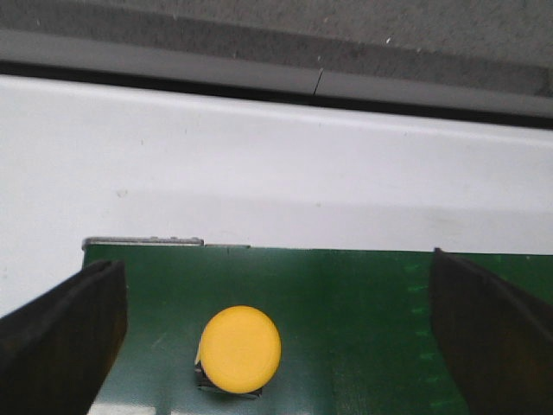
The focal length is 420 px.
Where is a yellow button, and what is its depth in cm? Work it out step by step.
Pixel: (240, 348)
Edges: (229, 393), (250, 307)
Size in the image = √((250 - 229)² + (393 - 307)²) = 89 px
Physical size ≈ 4.0 cm
Distance from the camera = focal length · physical size / size in the image = 420 · 4.0 / 89 = 18.9 cm
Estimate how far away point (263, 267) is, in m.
0.292
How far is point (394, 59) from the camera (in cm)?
39.5
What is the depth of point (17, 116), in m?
0.393
